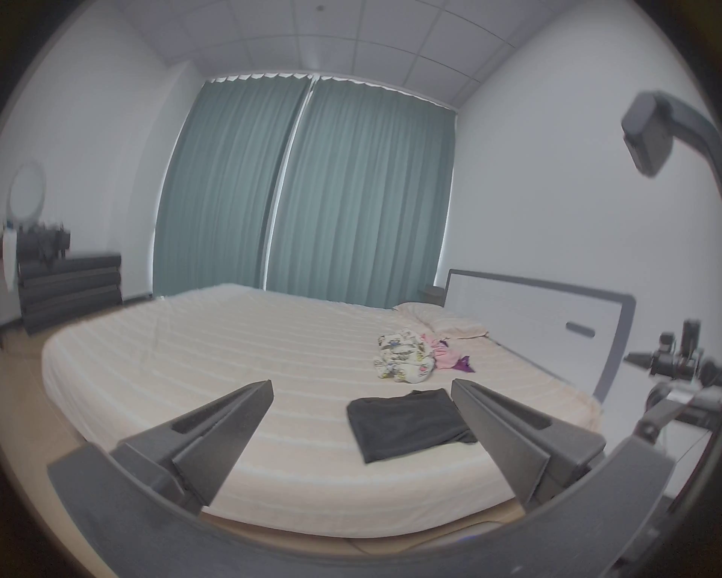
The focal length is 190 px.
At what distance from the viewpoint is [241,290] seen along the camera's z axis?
1.398 m

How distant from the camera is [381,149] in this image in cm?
178.9

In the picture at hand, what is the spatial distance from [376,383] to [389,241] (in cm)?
160.7

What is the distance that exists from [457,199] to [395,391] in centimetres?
197.0

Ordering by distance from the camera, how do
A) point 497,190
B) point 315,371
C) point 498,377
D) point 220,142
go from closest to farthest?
point 315,371 → point 498,377 → point 497,190 → point 220,142

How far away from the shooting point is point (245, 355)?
22.57 inches

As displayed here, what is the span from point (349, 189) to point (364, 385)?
181.4cm

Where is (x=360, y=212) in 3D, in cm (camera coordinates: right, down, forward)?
(-0.3, -76.3, 187.4)

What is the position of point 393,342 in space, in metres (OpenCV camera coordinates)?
(0.137, 0.215, 0.776)

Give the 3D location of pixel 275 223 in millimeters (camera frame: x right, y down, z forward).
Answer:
(-837, -650, 1789)

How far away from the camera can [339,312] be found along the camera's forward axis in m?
1.318

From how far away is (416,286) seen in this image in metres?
2.084

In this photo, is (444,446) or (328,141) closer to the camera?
(444,446)

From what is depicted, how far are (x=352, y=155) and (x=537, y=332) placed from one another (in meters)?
2.125

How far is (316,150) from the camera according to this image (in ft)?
5.622

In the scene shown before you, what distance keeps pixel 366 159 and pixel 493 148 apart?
121.4 centimetres

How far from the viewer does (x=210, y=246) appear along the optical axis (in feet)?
5.663

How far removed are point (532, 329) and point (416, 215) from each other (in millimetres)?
1543

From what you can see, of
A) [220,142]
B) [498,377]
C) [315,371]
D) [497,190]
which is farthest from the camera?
[220,142]

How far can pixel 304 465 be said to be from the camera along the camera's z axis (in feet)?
0.869

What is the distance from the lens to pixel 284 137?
1.641 metres

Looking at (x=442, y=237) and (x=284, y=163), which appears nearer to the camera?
(x=284, y=163)

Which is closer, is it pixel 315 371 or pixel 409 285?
pixel 315 371
